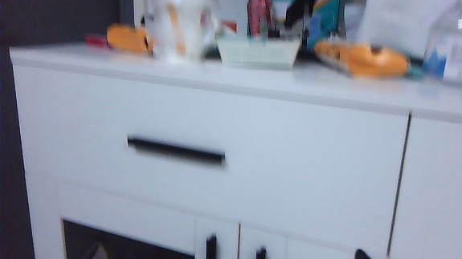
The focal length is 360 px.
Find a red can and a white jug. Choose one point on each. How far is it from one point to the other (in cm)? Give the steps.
Red can: at (259, 4), depth ≈ 87.5 cm
White jug: at (185, 24), depth ≈ 55.3 cm
Difference across the image ≈ 16.7 cm
Depth difference = 87.5 - 55.3 = 32.2 cm
Distance = √(difference across the image² + depth difference²) = √(16.7² + 32.2²) = 36.3 cm
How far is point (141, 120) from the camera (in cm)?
53.1
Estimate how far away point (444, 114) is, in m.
0.401
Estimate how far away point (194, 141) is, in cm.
51.0
